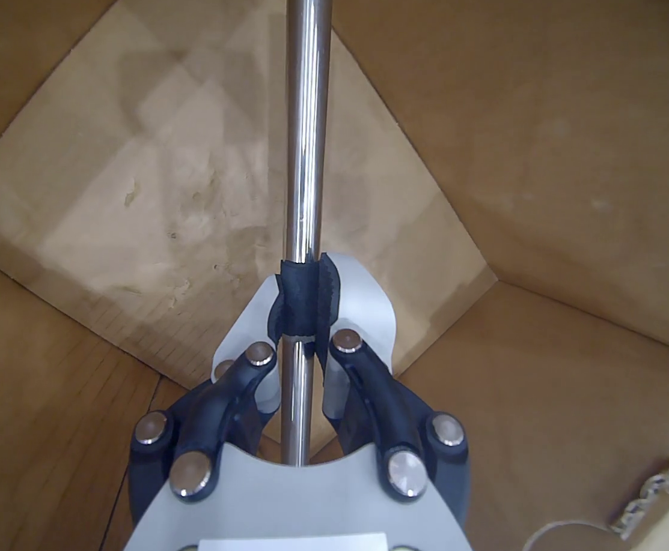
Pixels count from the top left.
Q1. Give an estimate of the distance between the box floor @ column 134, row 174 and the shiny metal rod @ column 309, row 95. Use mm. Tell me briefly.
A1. Just about 123 mm.

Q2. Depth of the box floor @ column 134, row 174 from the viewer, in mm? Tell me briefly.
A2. Around 158 mm.

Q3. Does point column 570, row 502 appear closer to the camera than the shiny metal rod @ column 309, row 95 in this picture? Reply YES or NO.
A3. NO

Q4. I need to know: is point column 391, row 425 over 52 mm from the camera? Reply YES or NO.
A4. YES

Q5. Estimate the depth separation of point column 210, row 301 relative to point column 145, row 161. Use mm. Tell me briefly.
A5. Depth difference is 40 mm.

